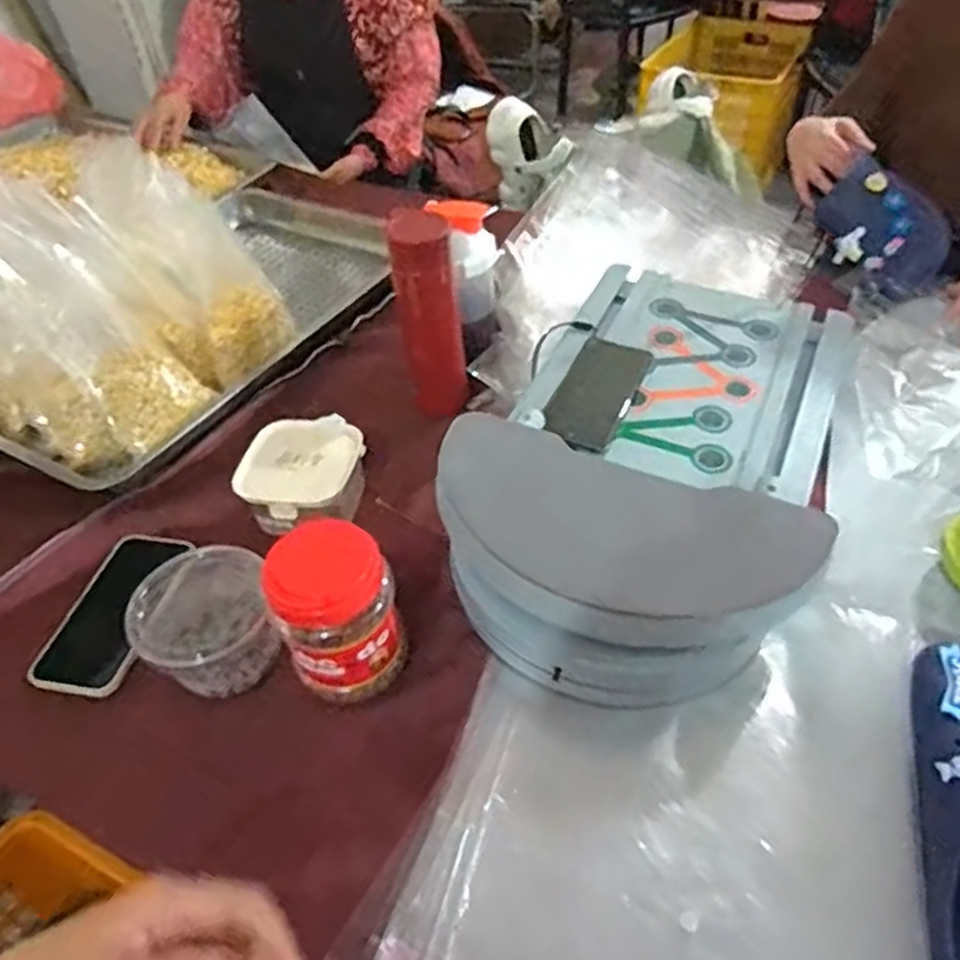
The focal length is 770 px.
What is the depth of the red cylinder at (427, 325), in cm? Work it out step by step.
Edges: (414, 208), (441, 417)
Actual size ≈ 23.0 cm
Size in the image = √((441 - 414)² + (417 - 208)²) = 211 px
Distance = focal length × actual size / size in the image = 770 × 23.0 / 211 = 83.9 cm
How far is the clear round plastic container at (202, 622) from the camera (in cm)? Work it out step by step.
Edges: (125, 631), (278, 631)
Actual size ≈ 13.0 cm
Size in the image = 278 - 125 = 153 px
Distance = focal length × actual size / size in the image = 770 × 13.0 / 153 = 65.4 cm
